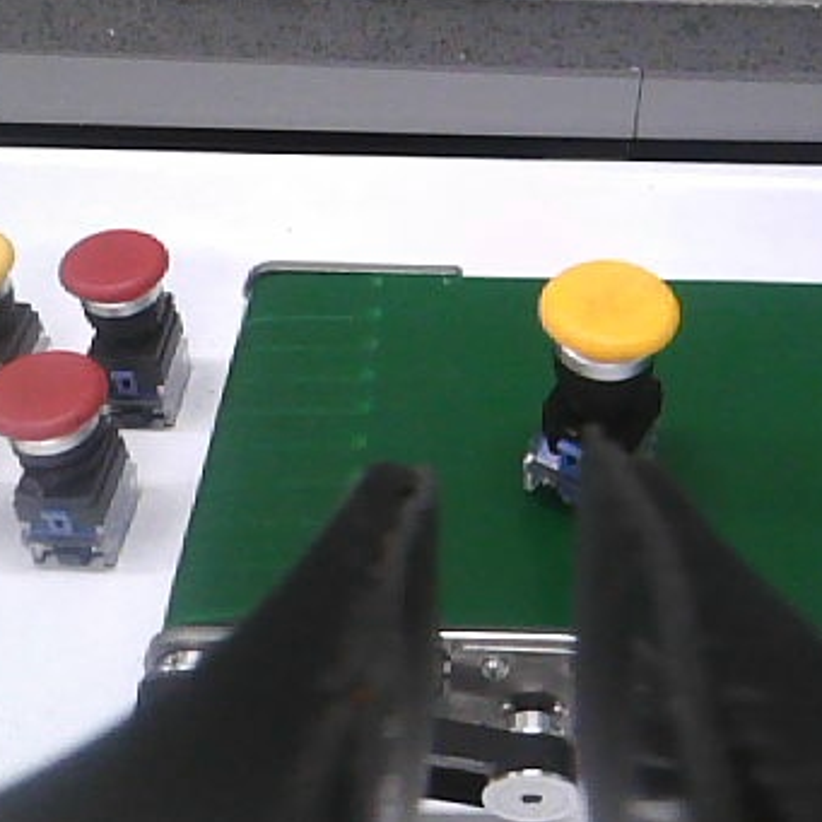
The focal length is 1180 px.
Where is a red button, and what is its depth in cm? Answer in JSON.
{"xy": [114, 266], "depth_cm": 43.3}
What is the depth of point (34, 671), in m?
0.392
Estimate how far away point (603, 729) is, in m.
0.100
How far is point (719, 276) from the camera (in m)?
0.548
